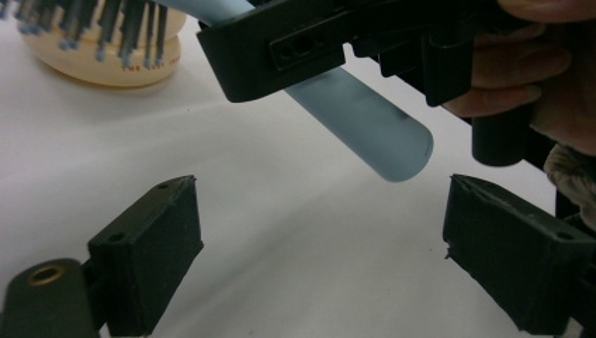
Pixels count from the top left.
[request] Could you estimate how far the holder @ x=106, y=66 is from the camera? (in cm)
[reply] 20.7 cm
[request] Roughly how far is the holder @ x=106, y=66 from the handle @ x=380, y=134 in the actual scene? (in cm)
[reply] 19.7 cm
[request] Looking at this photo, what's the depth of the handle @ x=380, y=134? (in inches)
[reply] 4.3 in
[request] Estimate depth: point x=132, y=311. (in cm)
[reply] 6.3 cm
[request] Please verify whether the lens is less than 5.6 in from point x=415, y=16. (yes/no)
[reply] yes
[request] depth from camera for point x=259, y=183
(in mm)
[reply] 212 mm
